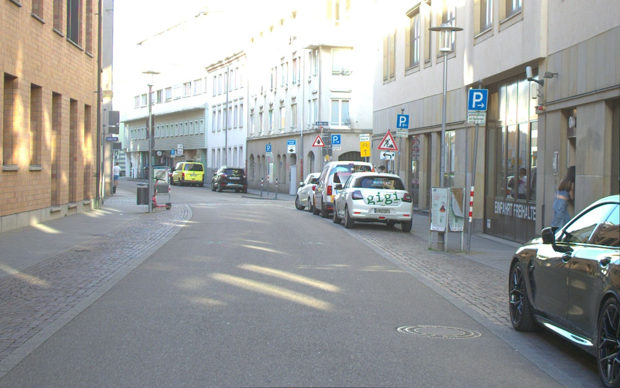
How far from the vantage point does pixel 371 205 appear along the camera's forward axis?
28.4 meters

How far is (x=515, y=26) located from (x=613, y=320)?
19.8 meters

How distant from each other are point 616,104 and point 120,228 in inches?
500

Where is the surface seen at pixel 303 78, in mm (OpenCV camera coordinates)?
(-260, -6470, 64655)

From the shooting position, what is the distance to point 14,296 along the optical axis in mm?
12694

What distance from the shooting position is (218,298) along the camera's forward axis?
12160 mm

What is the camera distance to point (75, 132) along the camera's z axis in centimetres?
3217

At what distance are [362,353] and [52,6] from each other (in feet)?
71.8

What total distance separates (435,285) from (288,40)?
55.2 metres

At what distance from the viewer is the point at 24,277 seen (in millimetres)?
14862

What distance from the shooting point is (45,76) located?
90.4 ft

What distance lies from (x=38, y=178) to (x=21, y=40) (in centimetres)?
371

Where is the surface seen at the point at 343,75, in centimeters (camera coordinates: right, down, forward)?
(184, -598, 5812)

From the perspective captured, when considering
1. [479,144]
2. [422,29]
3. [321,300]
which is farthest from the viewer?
[422,29]

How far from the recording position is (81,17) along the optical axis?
113ft

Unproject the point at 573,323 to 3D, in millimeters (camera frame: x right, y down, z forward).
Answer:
(2363, 1174, 9837)

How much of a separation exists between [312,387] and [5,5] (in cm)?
1778

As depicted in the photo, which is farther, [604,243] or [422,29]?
[422,29]

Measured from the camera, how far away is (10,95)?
23771 millimetres

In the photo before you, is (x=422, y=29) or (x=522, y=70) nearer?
(x=522, y=70)

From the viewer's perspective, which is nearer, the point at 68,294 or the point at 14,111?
the point at 68,294

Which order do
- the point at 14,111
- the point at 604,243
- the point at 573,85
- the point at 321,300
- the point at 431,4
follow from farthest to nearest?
1. the point at 431,4
2. the point at 14,111
3. the point at 573,85
4. the point at 321,300
5. the point at 604,243

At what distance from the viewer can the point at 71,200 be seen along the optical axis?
104 ft
